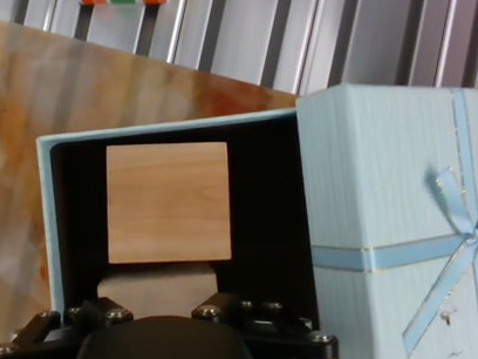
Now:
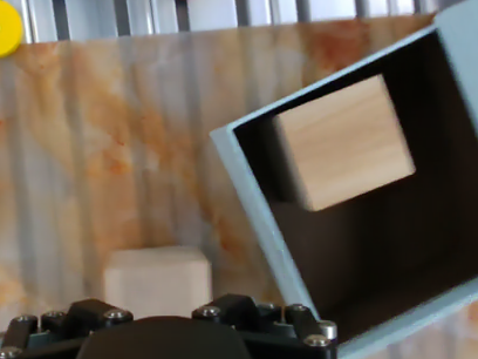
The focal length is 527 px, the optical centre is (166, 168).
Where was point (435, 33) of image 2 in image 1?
[294, 117]
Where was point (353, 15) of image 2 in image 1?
[257, 82]
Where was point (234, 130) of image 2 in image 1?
[52, 148]
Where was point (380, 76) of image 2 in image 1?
[224, 145]
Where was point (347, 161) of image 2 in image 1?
[162, 221]
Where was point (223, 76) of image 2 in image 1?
[102, 98]
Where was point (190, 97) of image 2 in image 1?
[61, 108]
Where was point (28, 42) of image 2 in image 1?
out of view
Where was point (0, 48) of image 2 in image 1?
out of view
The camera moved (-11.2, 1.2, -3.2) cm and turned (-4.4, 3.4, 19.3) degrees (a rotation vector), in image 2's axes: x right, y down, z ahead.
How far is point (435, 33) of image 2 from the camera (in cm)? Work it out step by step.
In image 1: (294, 117)
Lens distortion: small
Without the rotation = (294, 117) rotated by (4.4, -3.4, -19.3) degrees = (233, 43)
Disparity in x = 233 - 435 = -202 px
Pixels from centre = 233 - 166 = 67 px
Depth = (focal length · move right - pixels from centre · move ahead) / disparity = (527 · (-11.2) - 67 · (-3.2)) / (-202) = (-5902.4 - (-214.4)) / (-202) = -5688 / (-202) = 28.2 cm
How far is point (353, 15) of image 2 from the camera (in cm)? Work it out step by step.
In image 1: (257, 82)
Lens distortion: small
Without the rotation = (257, 82) rotated by (4.4, -3.4, -19.3) degrees = (186, 21)
Disparity in x = 186 - 353 = -167 px
Pixels from centre = 186 - 166 = 20 px
Depth = (focal length · move right - pixels from centre · move ahead) / disparity = (527 · (-11.2) - 20 · (-3.2)) / (-167) = (-5902.4 - (-64)) / (-167) = -5838.4 / (-167) = 35.0 cm
